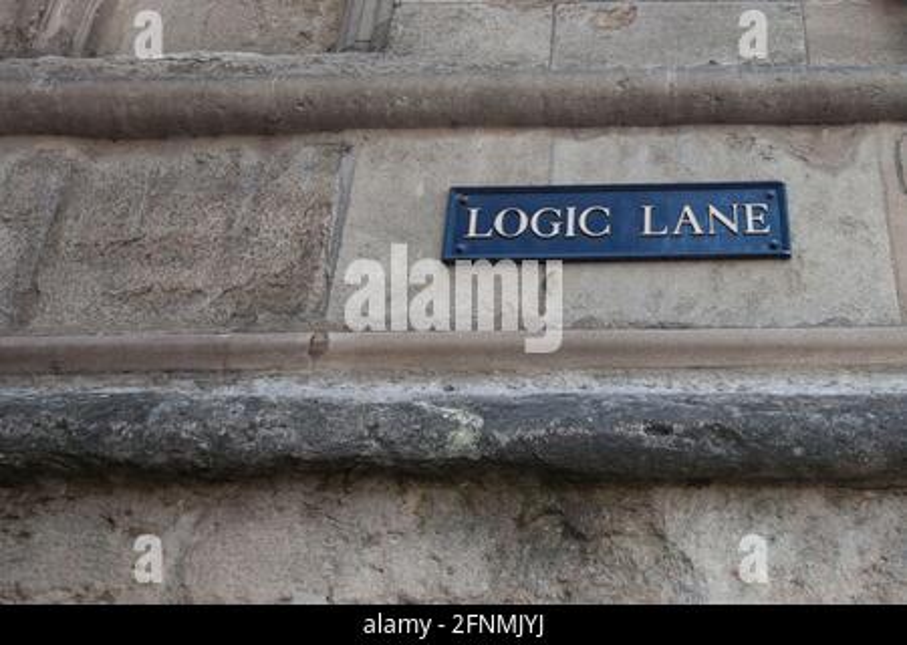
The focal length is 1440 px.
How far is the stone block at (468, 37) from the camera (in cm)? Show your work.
Edges: (389, 28), (551, 37)
True span ≈ 33.7 cm
Span in the image = √((551 − 389)² + (37 − 28)²) = 162 px
Depth = focal length × true span / span in the image = 1440 × 33.7 / 162 = 299.6 cm
